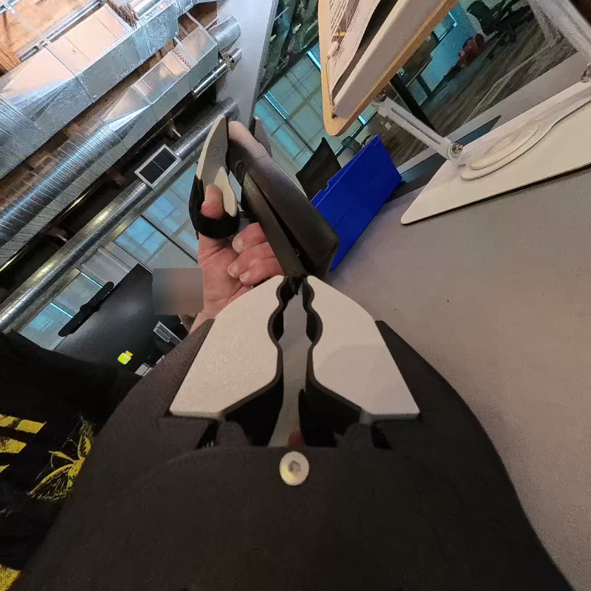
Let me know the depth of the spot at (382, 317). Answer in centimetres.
24.7 centimetres
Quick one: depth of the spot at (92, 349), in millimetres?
3345 millimetres
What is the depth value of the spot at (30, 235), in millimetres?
2738 millimetres
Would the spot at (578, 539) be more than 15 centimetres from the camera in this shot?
nope
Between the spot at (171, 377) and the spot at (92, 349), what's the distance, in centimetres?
430.6 centimetres
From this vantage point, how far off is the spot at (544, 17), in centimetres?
239.3 centimetres
